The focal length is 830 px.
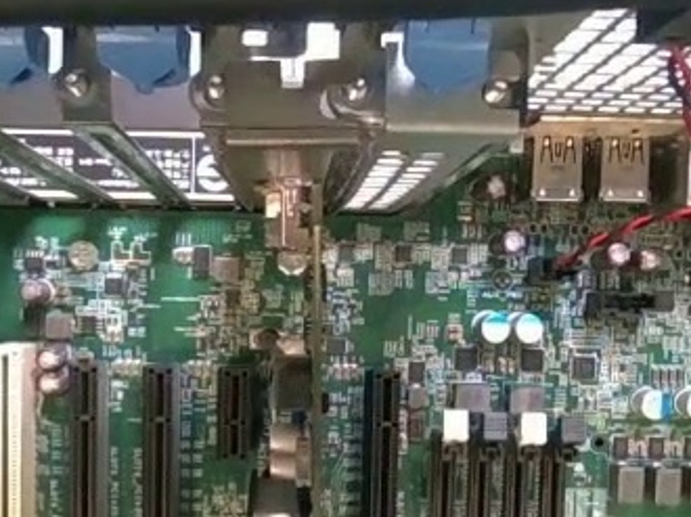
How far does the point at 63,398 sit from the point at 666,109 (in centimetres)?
16.9

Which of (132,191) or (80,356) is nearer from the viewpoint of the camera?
(132,191)

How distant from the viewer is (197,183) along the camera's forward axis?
0.650 feet

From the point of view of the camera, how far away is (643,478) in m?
0.231

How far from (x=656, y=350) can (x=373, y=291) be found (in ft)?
0.267

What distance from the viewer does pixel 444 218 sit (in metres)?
0.236

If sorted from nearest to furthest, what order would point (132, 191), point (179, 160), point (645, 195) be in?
1. point (179, 160)
2. point (132, 191)
3. point (645, 195)

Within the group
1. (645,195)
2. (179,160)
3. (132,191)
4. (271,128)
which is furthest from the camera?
(645,195)

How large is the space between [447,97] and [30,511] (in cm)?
16.7

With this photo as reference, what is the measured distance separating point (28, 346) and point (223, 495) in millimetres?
68

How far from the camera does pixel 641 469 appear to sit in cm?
22.8

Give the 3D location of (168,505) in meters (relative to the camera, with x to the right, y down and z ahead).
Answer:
(-0.049, 0.068, 0.219)

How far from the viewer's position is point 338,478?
22.9cm

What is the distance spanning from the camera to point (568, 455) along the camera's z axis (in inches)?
8.69

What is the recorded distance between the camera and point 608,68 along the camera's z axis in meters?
0.154

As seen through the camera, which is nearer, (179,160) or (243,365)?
(179,160)

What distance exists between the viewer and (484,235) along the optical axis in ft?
0.775

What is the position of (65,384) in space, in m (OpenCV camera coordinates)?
(-0.077, 0.035, 0.221)

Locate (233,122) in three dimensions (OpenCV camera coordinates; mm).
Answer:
(-17, -20, 125)

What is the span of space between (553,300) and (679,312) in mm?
36

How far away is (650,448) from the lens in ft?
0.772

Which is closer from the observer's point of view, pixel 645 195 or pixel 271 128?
pixel 271 128

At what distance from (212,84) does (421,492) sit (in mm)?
147
